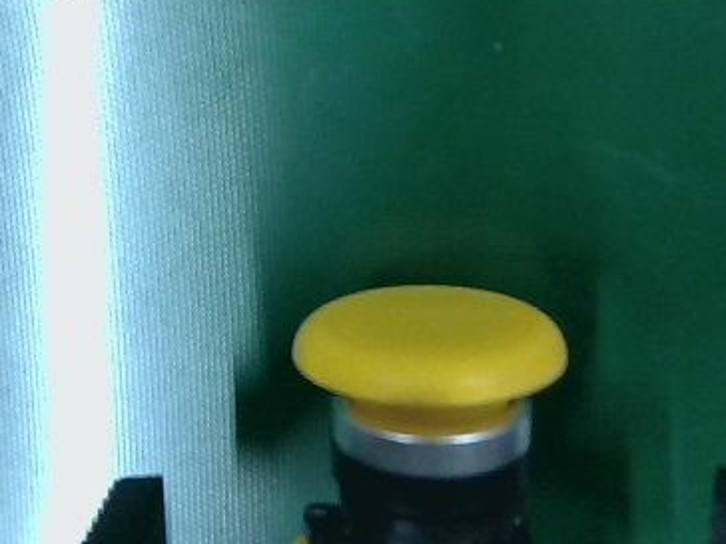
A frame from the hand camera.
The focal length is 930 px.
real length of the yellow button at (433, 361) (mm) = 41
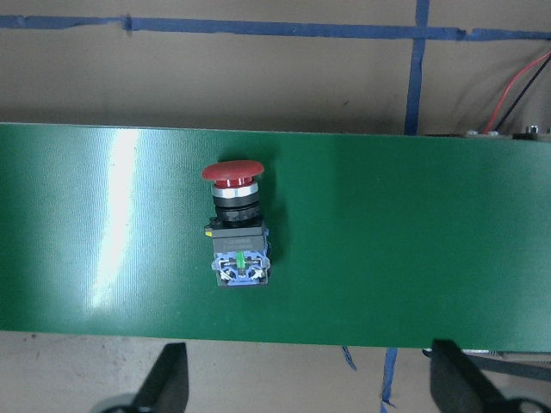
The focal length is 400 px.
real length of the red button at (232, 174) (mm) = 35
